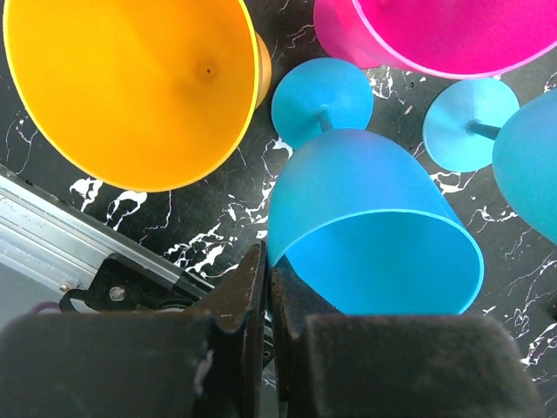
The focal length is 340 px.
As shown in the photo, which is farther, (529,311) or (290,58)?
(529,311)

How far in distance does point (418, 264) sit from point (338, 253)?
42 mm

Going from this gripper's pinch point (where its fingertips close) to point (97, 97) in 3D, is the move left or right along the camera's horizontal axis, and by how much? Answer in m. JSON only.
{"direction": "left", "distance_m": 0.071}

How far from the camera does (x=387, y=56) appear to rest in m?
0.113

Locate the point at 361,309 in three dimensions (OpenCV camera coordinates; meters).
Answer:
(0.040, 0.044, 0.153)

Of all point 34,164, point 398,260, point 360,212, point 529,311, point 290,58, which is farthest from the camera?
point 529,311

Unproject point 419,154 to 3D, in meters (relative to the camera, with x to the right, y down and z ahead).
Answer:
(0.121, -0.046, 0.279)

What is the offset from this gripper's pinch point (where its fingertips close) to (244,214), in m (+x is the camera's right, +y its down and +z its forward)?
(-0.023, -0.016, 0.155)

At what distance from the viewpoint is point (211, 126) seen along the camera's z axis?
0.503 feet

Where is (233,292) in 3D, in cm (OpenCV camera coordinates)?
(-1.1, 2.2, 9.4)

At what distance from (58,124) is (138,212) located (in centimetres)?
19.4

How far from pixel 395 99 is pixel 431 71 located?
171 mm

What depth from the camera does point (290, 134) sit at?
264 mm

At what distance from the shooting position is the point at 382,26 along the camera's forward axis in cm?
18.8

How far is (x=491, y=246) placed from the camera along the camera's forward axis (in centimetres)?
30.6

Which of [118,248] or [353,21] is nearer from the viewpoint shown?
[353,21]

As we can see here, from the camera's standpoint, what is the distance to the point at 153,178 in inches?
5.00

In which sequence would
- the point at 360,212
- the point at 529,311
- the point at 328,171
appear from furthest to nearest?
the point at 529,311 → the point at 328,171 → the point at 360,212

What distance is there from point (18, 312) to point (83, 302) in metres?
0.081

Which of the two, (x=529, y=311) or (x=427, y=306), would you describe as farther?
(x=529, y=311)

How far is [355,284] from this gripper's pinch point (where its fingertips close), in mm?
48

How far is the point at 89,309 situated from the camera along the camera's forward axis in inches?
13.53

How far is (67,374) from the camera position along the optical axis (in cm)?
3.0

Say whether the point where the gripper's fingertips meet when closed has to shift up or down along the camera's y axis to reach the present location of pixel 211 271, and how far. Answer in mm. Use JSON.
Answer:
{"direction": "down", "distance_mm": 39}

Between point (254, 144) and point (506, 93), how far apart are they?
19.7cm

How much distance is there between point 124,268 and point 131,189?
0.239 metres

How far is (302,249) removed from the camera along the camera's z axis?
177 millimetres
